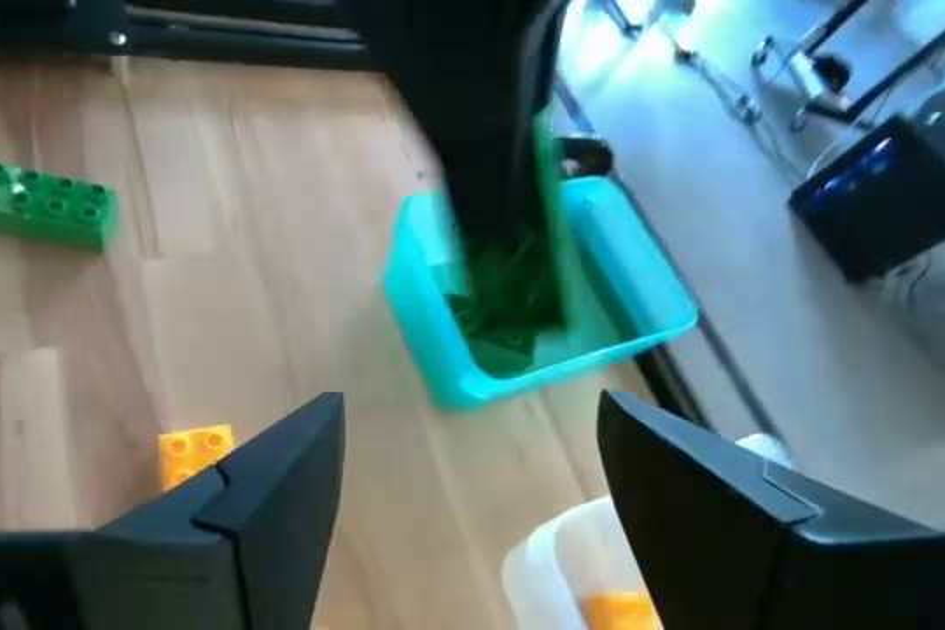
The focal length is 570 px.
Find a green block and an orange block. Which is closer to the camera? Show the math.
Green block: pixel (30, 203), depth ≈ 29.6 cm
Orange block: pixel (196, 447), depth ≈ 26.5 cm
Comparison: 26.5 < 29.6
Closer to the camera: orange block
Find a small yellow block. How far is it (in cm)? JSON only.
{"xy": [620, 606], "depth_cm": 31.0}
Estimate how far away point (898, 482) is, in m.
1.897
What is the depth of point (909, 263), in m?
2.682
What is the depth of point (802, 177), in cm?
277.7
